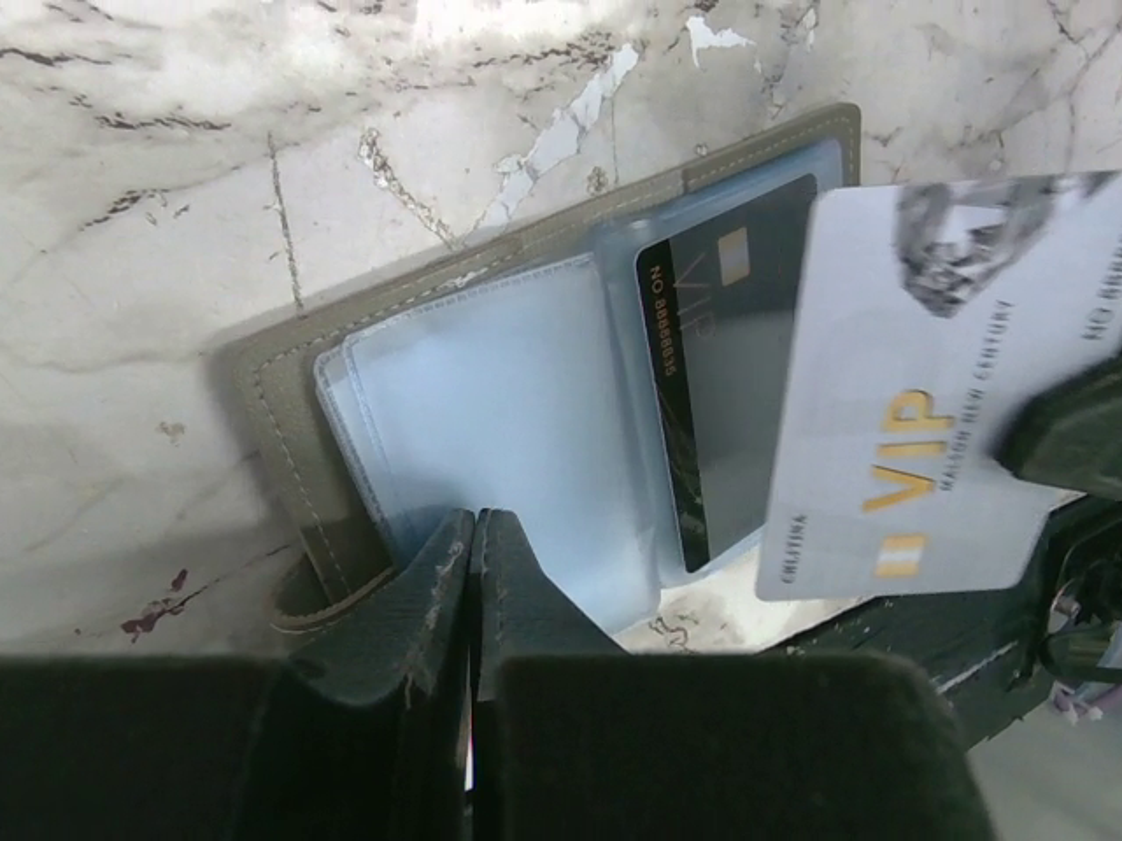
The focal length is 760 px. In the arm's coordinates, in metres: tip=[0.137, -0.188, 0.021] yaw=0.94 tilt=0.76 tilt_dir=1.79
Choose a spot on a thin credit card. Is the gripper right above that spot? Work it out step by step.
Thin credit card: at (979, 279)
Going straight down, the gripper lands at: (450, 502)
Offset right in the picture ≈ 0.058 m
Offset up in the picture ≈ 0.051 m
Picture right, in the arm's axes = (cos(yaw), sin(yaw)) = (cos(0.94), sin(0.94)) = (0.590, 0.808)
Picture up, in the arm's axes = (-sin(yaw), cos(yaw)) = (-0.808, 0.590)
Move = offset right * picture right + offset up * picture up = 0.058 * (0.590, 0.808) + 0.051 * (-0.808, 0.590) = (-0.007, 0.077) m
Target = tip + move = (0.137, -0.188) + (-0.007, 0.077) = (0.130, -0.111) m
Length of the move = sqrt((-0.007)^2 + 0.077^2) = 0.077 m
Lined up (within 0.02 m)? 0.077 >= 0.02, so no
